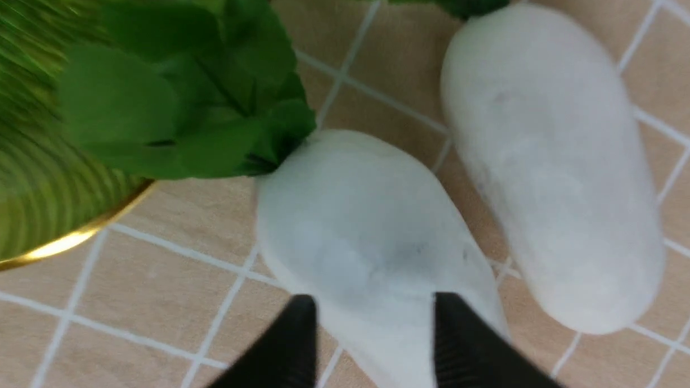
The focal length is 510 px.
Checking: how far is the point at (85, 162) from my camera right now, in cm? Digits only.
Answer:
16.3
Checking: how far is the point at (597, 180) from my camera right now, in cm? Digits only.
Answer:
16.1
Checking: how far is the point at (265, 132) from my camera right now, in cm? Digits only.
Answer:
13.9
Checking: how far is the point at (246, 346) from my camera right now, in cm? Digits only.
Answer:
19.9
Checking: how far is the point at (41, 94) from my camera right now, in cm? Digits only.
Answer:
16.7
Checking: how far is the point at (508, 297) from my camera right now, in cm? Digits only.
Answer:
21.7
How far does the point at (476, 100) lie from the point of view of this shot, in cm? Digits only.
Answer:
16.2
